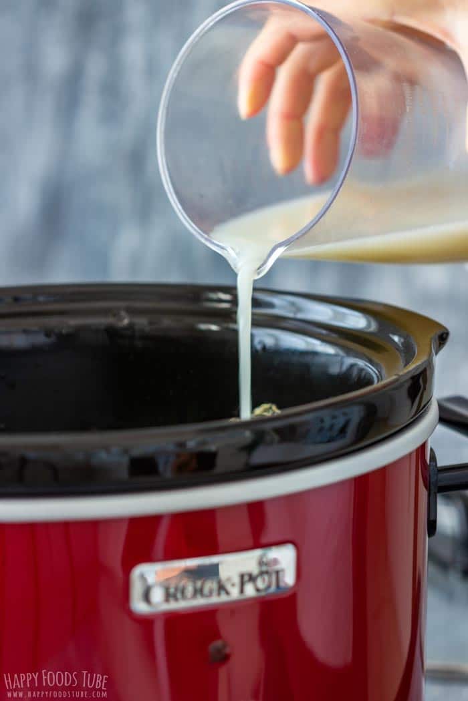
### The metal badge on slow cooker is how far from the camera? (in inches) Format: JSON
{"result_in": 24.5}

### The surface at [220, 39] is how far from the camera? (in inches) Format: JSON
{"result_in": 33.0}

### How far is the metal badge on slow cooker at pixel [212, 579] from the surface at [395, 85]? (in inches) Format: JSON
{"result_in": 11.7}

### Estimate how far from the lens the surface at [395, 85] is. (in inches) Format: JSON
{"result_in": 30.3}

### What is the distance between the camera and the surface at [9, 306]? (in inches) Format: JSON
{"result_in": 33.4}

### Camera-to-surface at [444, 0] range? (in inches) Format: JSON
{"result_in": 31.8}

